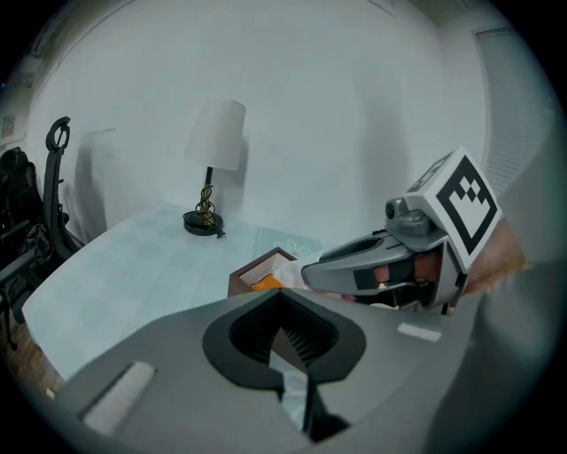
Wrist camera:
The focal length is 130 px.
> please estimate depth for the box at pixel (250,269)
A) 36.9cm
B) 65.8cm
C) 20.7cm
D) 117.4cm
C
> Compute the depth of the spot at pixel (255,113) in camera coordinates.
A) 70.6cm
B) 36.5cm
B
> The spot at pixel (280,236) vs the spot at pixel (207,227), which is nearer the lens?
A) the spot at pixel (207,227)
B) the spot at pixel (280,236)
A
